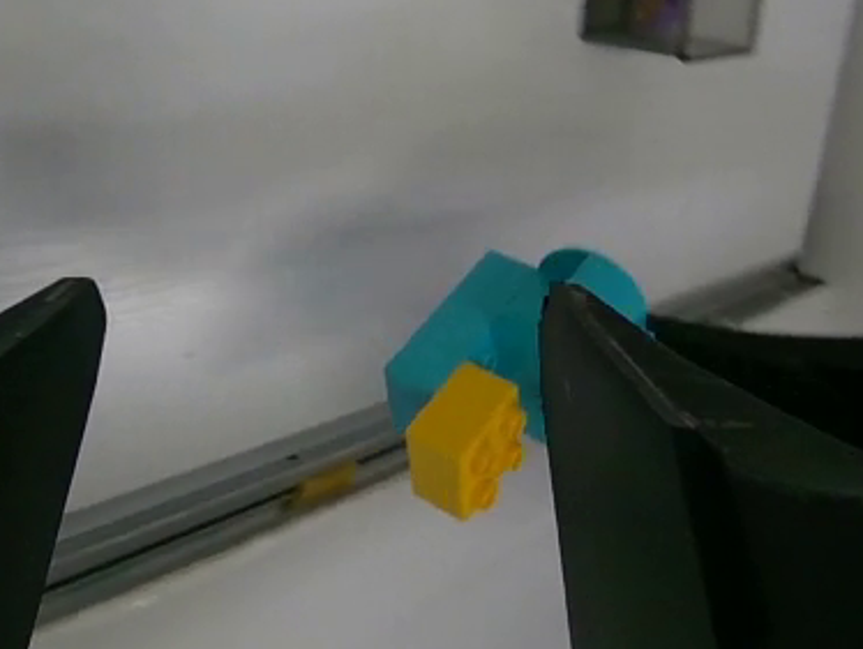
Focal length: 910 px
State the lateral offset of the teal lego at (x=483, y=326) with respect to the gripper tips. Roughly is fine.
2 in to the right
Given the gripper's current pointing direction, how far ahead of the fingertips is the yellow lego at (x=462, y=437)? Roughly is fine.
1 in
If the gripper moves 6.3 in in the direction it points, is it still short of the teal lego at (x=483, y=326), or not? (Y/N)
N
